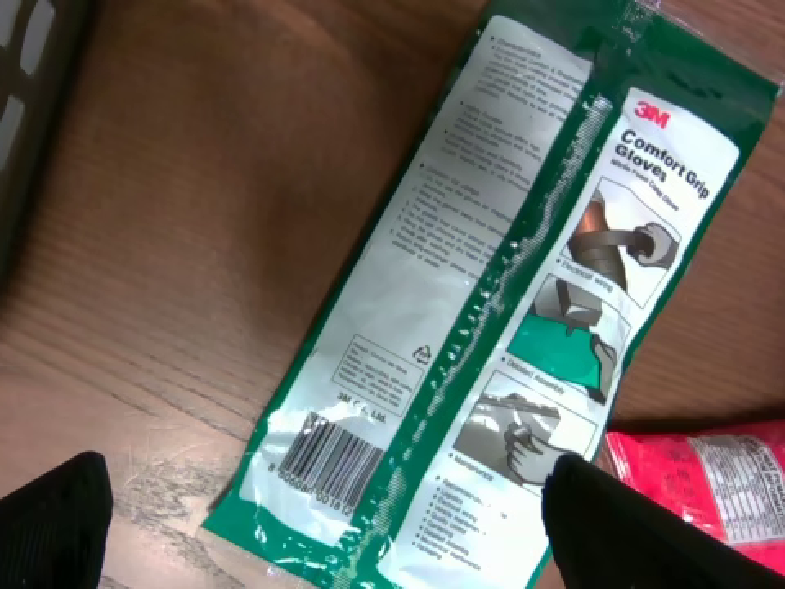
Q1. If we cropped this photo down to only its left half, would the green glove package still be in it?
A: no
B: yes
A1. A

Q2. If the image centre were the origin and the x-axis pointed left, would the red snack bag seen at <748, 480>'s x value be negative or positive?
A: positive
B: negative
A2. B

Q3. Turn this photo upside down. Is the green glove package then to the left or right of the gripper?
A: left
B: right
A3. A

